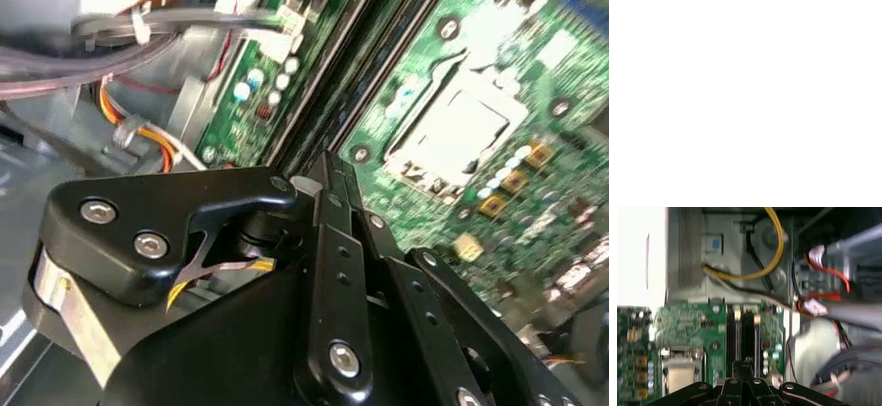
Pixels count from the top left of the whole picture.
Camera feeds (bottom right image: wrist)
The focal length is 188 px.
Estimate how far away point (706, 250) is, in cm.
22.5
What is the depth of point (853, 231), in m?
0.129
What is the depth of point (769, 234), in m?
0.229
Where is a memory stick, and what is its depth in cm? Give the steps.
Pixel: (746, 330)
Endpoints: (747, 310), (747, 356)
Apparent size = 356 − 310 = 46 px
True size ≈ 5.4 cm
Distance from the camera = focal length × true size / apparent size = 188 × 5.4 / 46 = 22.1 cm
